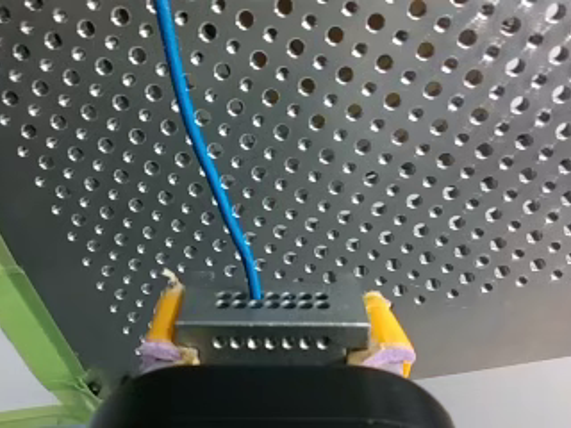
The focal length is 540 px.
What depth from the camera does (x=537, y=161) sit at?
0.293 metres

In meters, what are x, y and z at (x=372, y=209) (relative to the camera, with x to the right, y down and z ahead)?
(0.050, -0.003, 0.315)

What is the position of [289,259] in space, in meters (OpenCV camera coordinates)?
(0.003, 0.029, 0.338)

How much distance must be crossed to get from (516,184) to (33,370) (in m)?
0.360

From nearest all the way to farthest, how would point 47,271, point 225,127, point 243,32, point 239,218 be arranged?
point 243,32 → point 225,127 → point 239,218 → point 47,271

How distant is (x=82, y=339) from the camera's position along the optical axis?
0.381m

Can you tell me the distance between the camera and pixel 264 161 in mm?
304

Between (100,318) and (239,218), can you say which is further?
(100,318)

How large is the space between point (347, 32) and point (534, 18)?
8.7cm

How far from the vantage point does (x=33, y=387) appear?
41.6 cm

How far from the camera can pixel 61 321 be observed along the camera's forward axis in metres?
0.375

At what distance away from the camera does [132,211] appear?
1.069ft

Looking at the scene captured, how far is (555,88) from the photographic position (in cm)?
27.5

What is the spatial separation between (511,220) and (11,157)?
0.958 feet

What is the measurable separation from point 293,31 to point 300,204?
9.6cm

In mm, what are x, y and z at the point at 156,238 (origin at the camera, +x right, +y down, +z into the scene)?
(-81, 15, 334)

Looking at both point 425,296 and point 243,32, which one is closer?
point 243,32

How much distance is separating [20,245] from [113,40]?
6.02 inches

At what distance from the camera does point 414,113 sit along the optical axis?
289 millimetres

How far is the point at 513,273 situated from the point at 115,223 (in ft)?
0.801

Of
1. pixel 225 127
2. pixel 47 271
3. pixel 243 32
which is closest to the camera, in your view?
pixel 243 32

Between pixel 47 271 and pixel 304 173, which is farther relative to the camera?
pixel 47 271

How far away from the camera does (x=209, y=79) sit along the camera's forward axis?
284 millimetres
